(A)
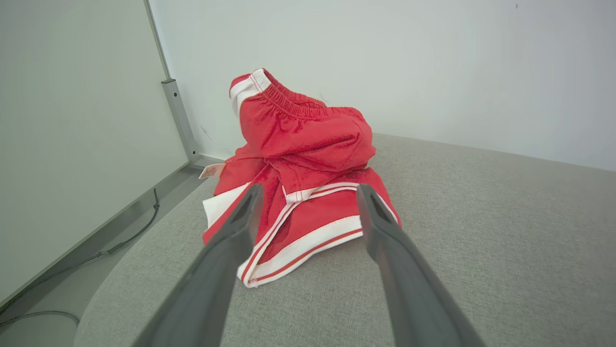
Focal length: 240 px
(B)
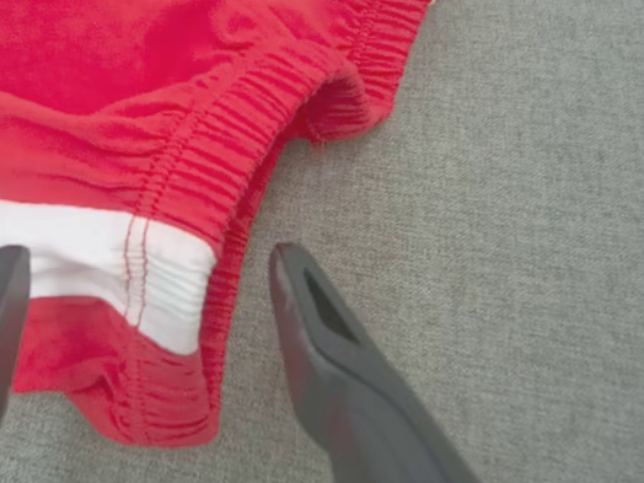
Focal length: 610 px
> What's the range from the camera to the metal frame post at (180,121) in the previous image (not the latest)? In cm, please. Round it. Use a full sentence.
The depth of the metal frame post at (180,121) in the previous image (not the latest) is 77 cm.
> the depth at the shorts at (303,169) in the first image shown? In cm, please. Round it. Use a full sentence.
The estimated depth of the shorts at (303,169) in the first image shown from the camera is 26 cm.
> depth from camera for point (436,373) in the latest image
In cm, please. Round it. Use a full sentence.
The distance from the camera to point (436,373) in the latest image is 15 cm.
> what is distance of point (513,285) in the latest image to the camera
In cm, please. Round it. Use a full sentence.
Point (513,285) in the latest image has a depth from the camera of 16 cm.
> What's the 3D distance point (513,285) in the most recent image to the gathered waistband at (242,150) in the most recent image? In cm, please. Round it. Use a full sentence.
The actual distance between point (513,285) in the most recent image and the gathered waistband at (242,150) in the most recent image is close to 8 cm.
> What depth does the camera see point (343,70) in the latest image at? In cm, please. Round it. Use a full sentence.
Point (343,70) in the latest image has a depth from the camera of 14 cm.
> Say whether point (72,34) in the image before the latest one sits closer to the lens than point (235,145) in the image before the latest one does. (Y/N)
Y
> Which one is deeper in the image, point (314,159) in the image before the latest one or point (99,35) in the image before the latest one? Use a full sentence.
Looking at point (99,35) in the image before the latest one and point (314,159) in the image before the latest one, the one further back is point (99,35) in the image before the latest one.
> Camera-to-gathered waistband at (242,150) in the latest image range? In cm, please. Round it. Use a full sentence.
From the lens, the gathered waistband at (242,150) in the latest image is about 12 cm away.
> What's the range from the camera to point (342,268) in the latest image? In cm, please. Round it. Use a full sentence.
The z-distance from the camera to point (342,268) in the latest image is 16 cm.
